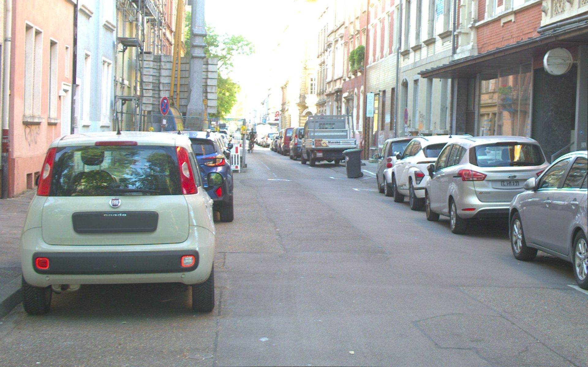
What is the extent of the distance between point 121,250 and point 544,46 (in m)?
15.9

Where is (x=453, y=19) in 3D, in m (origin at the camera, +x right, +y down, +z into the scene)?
(5.86, -5.81, 38.19)

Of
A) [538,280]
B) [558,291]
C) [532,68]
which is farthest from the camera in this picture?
[532,68]

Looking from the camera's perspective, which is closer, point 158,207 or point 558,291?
point 158,207

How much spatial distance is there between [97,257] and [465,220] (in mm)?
9651

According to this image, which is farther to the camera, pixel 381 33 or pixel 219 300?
pixel 381 33

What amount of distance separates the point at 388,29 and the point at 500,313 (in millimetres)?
47404

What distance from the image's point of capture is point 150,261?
8411mm

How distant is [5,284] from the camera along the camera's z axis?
977 cm

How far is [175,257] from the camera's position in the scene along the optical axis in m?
8.46

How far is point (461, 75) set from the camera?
33553 millimetres

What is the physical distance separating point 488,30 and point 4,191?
17781 mm

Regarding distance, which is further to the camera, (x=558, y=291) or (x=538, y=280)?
(x=538, y=280)

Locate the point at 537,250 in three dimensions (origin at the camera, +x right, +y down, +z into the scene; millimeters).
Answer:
(3129, 901, 13372)

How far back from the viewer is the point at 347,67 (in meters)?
75.8

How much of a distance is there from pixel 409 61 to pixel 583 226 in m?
37.0

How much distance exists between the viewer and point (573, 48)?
21828 mm

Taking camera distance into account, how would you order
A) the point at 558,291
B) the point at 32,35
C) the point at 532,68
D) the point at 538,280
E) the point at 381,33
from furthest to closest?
the point at 381,33 > the point at 532,68 > the point at 32,35 > the point at 538,280 > the point at 558,291

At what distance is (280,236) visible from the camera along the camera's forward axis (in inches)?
619

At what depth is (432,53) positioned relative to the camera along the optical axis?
4222 centimetres

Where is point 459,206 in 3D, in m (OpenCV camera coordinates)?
(2.81, 0.45, 17.61)

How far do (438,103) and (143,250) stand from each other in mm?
33669

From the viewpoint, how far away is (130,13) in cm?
4026
